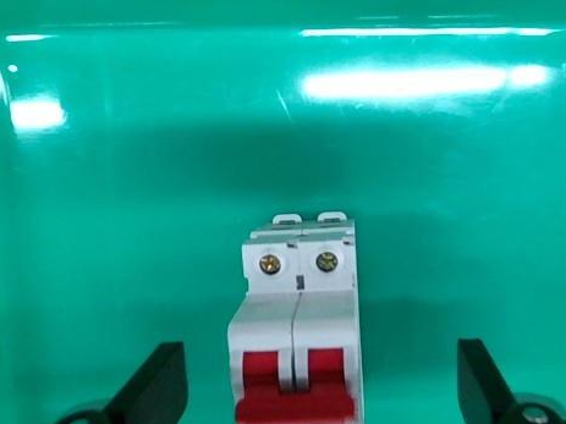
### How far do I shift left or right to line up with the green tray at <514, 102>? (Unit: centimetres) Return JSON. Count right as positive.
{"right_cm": 7.4}

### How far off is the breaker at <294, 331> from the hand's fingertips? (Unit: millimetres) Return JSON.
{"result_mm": 34}

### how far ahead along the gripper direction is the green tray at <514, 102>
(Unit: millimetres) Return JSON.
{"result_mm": 29}

